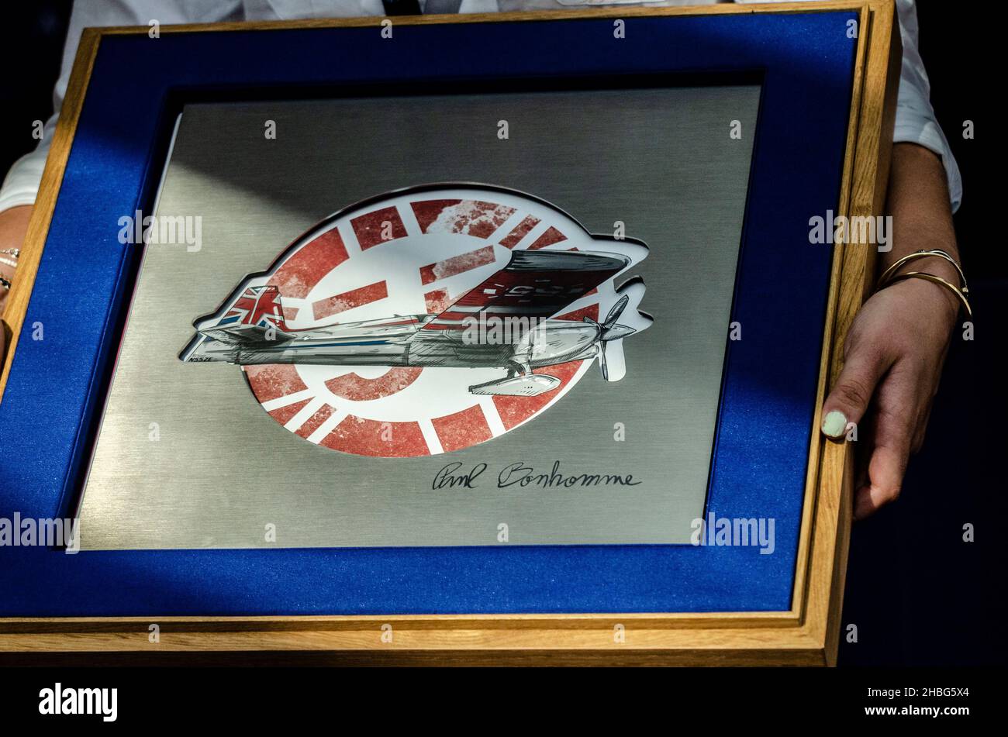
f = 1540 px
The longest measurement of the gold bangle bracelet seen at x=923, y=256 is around 59 mm.
